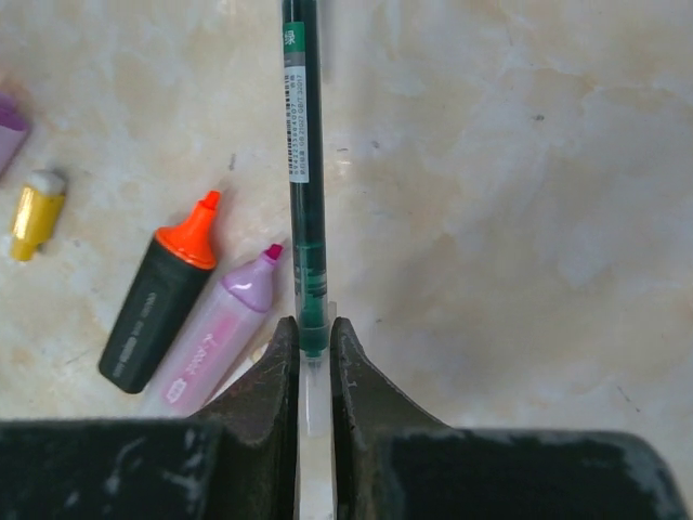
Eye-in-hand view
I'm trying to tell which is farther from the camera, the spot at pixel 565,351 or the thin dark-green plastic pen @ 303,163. spot at pixel 565,351
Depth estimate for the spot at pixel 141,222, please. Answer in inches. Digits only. 7.7
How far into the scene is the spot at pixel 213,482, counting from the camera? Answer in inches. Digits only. 1.3
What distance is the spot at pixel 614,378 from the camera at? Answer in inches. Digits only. 6.7
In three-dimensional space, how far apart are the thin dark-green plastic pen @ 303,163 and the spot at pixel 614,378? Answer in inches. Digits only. 5.3
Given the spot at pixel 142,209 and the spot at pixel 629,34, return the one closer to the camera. spot at pixel 629,34
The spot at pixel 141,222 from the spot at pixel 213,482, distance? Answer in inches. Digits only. 7.2
